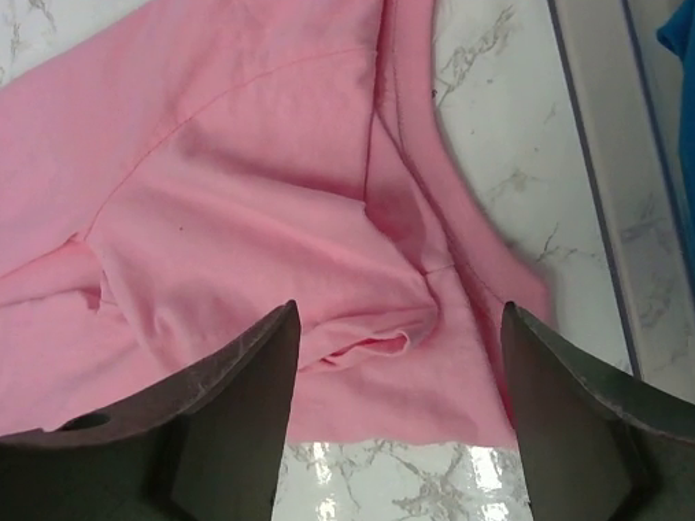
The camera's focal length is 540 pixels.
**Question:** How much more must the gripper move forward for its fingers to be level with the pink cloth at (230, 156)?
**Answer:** 0.13 metres

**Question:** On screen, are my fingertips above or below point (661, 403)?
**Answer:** above

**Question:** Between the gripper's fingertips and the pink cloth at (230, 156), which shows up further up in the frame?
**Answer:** the pink cloth at (230, 156)

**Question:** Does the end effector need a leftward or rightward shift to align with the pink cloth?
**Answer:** left

